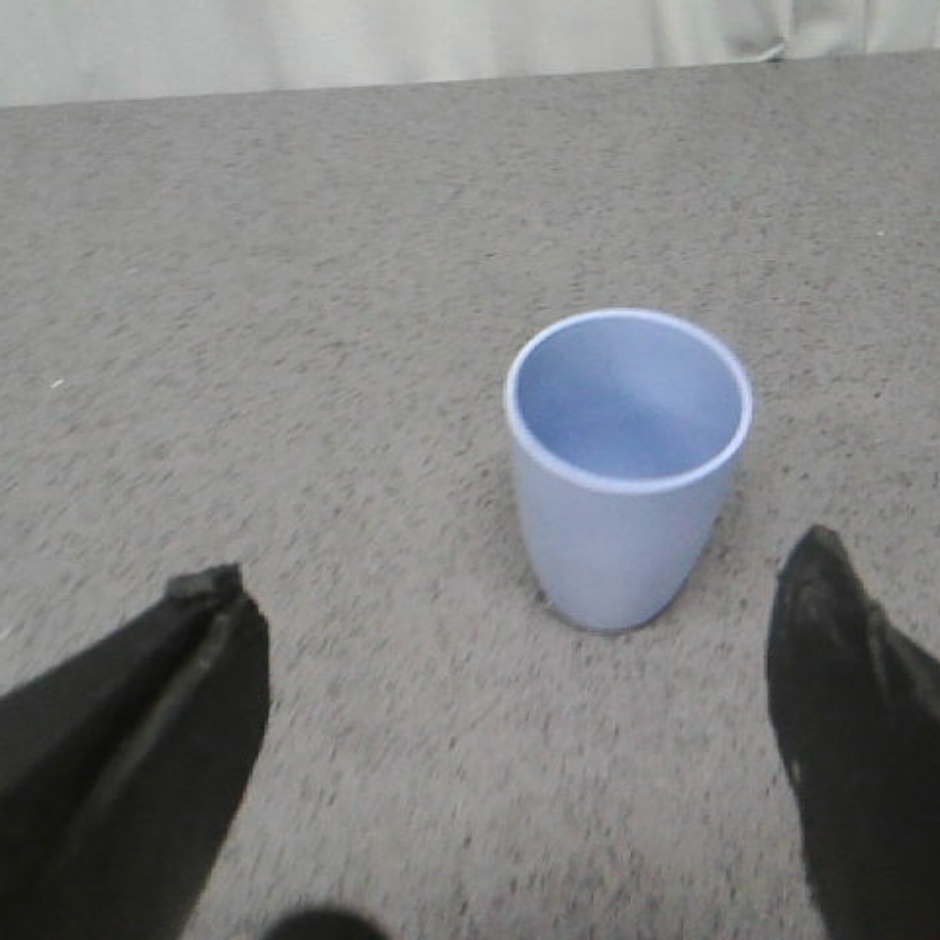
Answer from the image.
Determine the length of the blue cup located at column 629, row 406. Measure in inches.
4.7 in.

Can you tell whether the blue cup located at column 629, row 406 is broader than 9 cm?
Nope.

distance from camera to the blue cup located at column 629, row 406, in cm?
35.9 cm.

